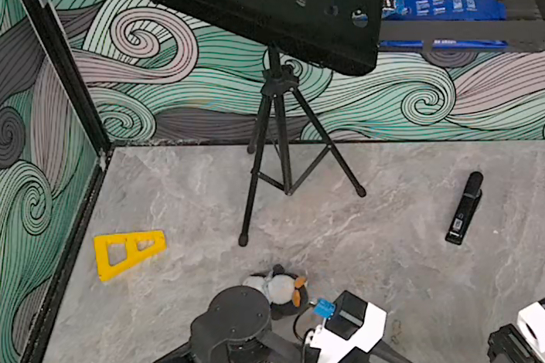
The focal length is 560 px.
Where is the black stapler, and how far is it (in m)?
(473, 189), 1.086 m
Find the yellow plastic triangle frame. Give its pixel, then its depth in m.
(119, 253), 1.037 m
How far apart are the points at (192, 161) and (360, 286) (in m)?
0.471
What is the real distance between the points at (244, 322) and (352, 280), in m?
0.536
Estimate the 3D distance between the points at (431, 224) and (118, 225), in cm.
61.1
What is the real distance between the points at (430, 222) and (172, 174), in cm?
54.6
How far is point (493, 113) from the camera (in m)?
1.218
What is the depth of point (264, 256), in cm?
104.5
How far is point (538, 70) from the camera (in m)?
1.130
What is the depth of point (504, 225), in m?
1.095
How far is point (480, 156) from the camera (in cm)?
121.5
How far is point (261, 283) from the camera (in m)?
0.938
